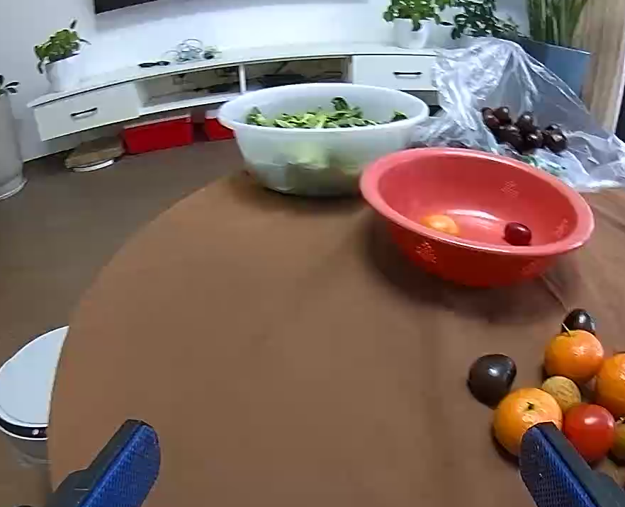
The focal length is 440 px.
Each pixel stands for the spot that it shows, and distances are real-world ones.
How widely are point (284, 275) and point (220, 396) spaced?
124mm

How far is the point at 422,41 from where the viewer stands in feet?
6.25

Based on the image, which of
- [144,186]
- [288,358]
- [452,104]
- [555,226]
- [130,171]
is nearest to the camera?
[288,358]

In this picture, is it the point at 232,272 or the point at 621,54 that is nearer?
the point at 232,272

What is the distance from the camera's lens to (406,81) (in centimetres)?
196.0

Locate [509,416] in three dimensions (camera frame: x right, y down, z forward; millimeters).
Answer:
(99, 81, 194)

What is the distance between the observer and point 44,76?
178.0cm

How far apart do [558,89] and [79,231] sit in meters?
1.51

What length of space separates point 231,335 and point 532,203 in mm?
299

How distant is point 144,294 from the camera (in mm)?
329

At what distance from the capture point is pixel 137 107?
5.997 ft

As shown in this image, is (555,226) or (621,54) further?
(621,54)

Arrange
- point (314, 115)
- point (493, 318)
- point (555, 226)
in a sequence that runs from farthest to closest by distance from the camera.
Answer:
point (314, 115), point (555, 226), point (493, 318)

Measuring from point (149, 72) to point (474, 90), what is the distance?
1.73 m

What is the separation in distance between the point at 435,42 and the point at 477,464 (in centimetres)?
229.1

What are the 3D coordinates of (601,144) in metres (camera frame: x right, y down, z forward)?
(0.343, -0.142, 0.435)

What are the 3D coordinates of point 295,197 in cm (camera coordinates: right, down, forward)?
(-1.8, -5.9, 46.0)

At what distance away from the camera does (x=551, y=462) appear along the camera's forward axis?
82mm

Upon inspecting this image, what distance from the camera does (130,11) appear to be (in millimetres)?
1815

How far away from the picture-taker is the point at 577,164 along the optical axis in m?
0.46

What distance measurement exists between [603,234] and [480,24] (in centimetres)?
193.6

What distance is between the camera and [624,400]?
0.624ft

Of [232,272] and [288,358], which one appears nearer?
[288,358]
